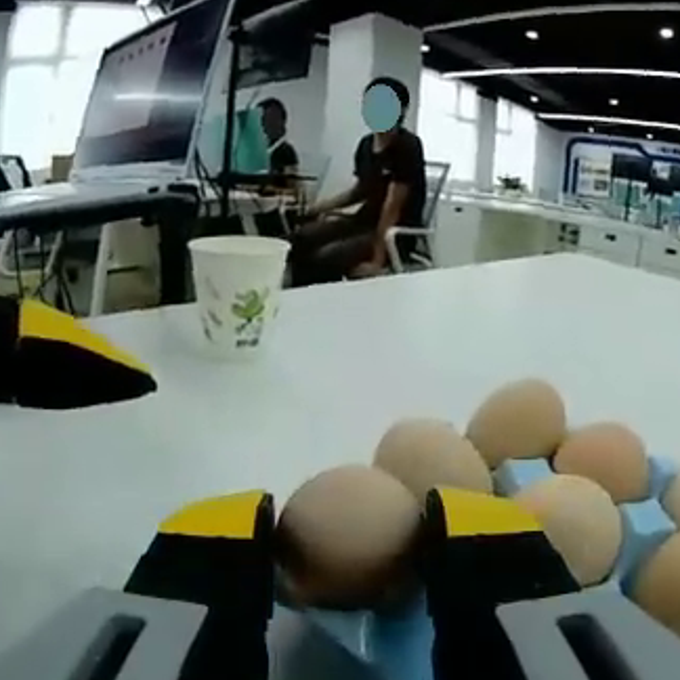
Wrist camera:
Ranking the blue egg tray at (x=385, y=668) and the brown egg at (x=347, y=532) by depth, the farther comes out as the brown egg.
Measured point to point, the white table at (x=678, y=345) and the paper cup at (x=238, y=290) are 45.3 cm apart.
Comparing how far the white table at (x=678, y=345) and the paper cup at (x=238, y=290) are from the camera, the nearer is the paper cup.
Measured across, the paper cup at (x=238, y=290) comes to 5.9 cm.
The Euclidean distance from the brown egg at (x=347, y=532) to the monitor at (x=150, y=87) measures 56.4 cm.
